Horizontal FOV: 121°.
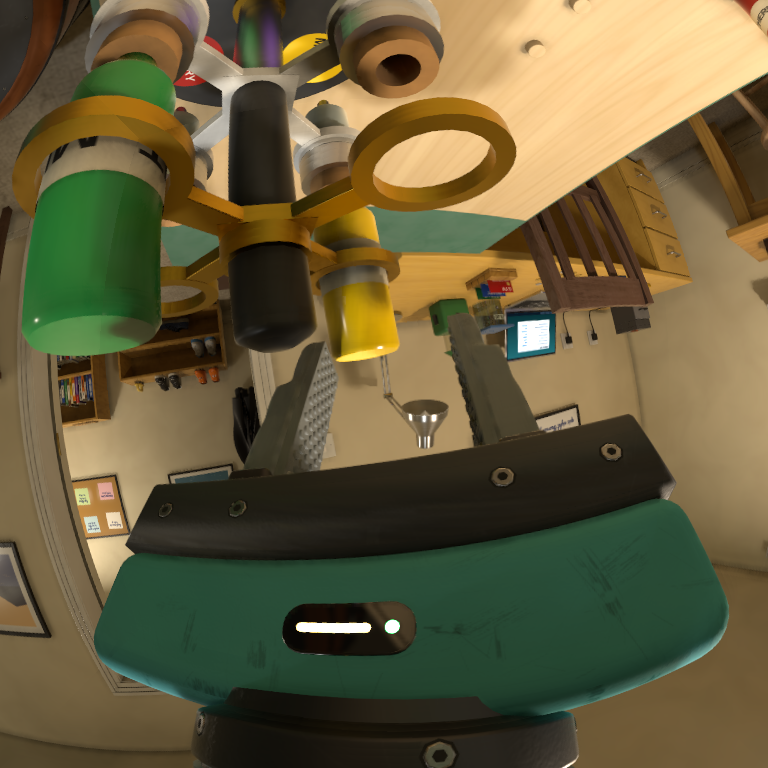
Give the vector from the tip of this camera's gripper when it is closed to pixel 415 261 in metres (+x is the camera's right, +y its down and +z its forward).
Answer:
(0.067, -0.257, 0.623)

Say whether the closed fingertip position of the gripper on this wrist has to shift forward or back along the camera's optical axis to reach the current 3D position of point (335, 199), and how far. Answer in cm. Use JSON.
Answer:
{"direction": "back", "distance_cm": 5.4}

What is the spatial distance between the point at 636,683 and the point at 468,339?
0.361 feet

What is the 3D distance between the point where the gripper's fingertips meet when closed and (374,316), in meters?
0.02

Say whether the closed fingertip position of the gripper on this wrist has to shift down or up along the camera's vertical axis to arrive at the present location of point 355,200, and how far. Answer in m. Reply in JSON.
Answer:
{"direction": "up", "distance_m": 0.041}

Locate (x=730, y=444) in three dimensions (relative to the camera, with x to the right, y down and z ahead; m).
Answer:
(1.957, 0.342, 1.366)

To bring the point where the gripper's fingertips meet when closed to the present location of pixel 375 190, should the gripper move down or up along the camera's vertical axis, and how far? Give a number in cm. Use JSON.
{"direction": "up", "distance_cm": 4.2}

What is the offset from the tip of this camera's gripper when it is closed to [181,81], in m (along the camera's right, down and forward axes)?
(-0.145, -0.197, 0.011)

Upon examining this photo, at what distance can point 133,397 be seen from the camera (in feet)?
8.63

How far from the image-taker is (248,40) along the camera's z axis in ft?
0.35

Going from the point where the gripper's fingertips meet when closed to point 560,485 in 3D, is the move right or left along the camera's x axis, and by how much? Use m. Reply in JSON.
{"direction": "right", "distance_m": 0.026}

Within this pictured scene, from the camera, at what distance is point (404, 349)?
1416 mm

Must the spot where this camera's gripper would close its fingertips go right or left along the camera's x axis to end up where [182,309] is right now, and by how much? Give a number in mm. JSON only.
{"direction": "left", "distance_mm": 102}

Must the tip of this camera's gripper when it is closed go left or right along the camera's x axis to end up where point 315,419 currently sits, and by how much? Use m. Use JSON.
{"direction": "left", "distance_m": 0.025}

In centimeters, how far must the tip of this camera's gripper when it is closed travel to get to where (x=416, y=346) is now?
129.7

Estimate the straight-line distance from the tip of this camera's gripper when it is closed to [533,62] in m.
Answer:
0.29

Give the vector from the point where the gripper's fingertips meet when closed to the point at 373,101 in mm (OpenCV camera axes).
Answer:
(-12, -232, 99)

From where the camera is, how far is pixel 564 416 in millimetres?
1680

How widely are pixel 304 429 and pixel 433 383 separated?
1354 mm

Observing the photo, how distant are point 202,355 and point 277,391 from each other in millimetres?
3116
